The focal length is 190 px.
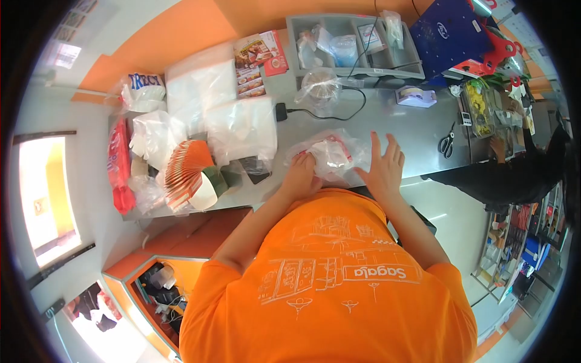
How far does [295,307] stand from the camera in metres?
0.190

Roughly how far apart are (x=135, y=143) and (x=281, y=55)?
770 millimetres

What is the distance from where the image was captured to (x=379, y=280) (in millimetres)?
201

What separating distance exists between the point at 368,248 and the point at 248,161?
1.689 ft

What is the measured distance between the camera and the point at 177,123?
618 millimetres

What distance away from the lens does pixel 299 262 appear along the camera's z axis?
25.9cm

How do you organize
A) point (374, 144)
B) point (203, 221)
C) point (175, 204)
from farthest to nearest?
1. point (203, 221)
2. point (175, 204)
3. point (374, 144)

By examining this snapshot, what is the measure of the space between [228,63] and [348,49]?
424mm

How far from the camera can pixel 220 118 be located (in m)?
0.587

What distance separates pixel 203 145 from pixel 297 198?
390mm

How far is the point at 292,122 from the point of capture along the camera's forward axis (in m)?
0.937

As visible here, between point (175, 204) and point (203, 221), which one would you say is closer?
point (175, 204)

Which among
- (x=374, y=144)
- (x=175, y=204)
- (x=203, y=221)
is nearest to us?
(x=374, y=144)

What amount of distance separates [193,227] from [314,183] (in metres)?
1.256

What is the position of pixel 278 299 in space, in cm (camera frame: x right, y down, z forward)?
(-2.0, 14.6, 20.3)

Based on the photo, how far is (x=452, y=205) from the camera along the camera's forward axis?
2002 millimetres

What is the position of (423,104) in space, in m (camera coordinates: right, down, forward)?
(0.499, -0.309, 0.535)

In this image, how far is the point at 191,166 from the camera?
49.0cm

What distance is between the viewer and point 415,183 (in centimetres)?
145.2

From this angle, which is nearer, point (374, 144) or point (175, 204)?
point (374, 144)

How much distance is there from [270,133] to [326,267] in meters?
0.507

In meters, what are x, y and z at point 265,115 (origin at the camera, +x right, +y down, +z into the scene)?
(-0.098, -0.240, 0.608)

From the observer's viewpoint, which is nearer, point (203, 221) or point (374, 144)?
point (374, 144)
